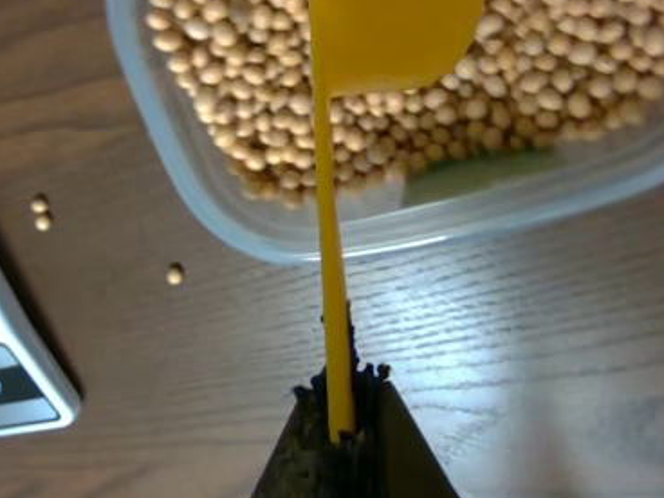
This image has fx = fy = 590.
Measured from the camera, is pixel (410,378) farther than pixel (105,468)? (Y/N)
N.
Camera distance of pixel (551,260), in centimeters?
About 23.9 cm.
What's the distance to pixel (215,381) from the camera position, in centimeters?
About 30.4 cm.
